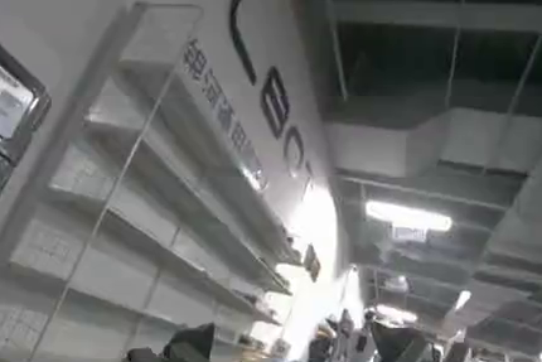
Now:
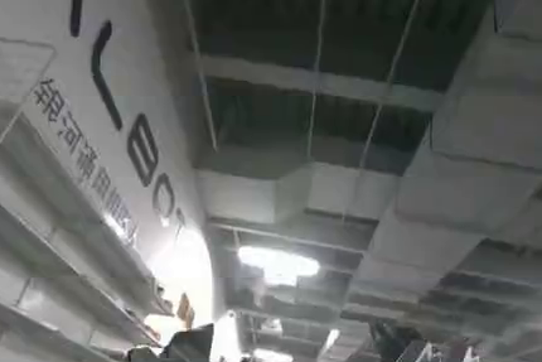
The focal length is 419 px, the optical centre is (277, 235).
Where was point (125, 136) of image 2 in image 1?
[259, 91]
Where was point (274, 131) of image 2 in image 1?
[408, 77]
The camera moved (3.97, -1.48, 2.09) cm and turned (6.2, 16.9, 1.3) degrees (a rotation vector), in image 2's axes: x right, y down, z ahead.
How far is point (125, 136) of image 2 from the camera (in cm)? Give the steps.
Same point in image 1: (259, 91)
Lens distortion: small
Without the rotation = (259, 91) rotated by (-6.2, -16.9, -1.3) degrees = (129, 135)
Parallax in x = 129 − 125 = 4 px, too small to triangulate
Depth ≈ 320.6 cm
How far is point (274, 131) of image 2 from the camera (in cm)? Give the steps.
Same point in image 1: (408, 77)
Lens distortion: small
Without the rotation = (408, 77) rotated by (-6.2, -16.9, -1.3) degrees = (275, 131)
Parallax in x = 275 − 274 = 1 px, too small to triangulate
Depth ≈ 516.2 cm
